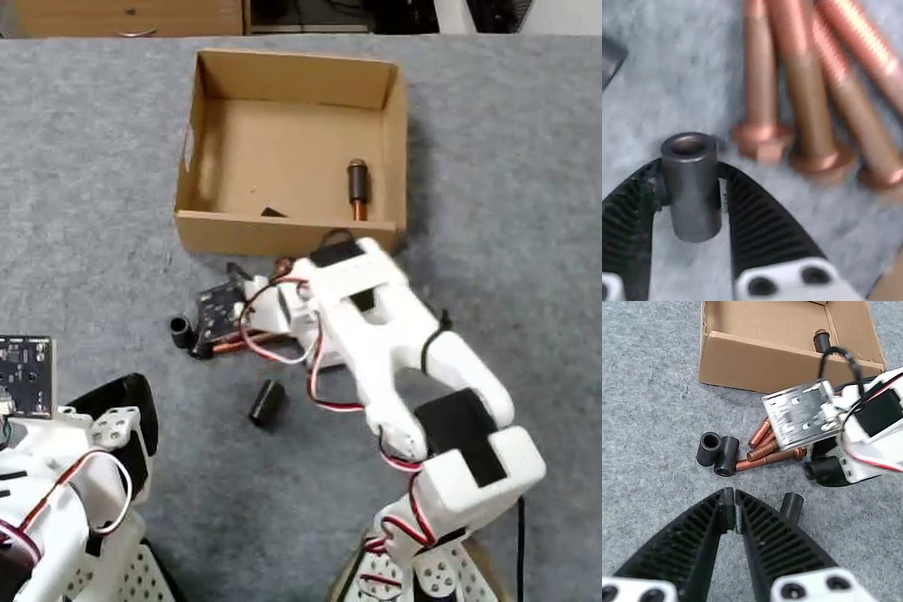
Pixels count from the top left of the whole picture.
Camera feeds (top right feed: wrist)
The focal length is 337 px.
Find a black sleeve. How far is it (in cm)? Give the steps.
Position in the image: (691, 200)
Endpoints: (687, 132), (695, 242)
Apparent size = √((695 - 687)² + (242 - 132)²) = 110 px
Actual size ≈ 4.0 cm
Distance from the camera = focal length × actual size / apparent size = 337 × 4.0 / 110 = 12.3 cm
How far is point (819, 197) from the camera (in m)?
0.14
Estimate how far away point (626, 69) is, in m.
0.11
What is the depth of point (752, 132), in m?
0.11
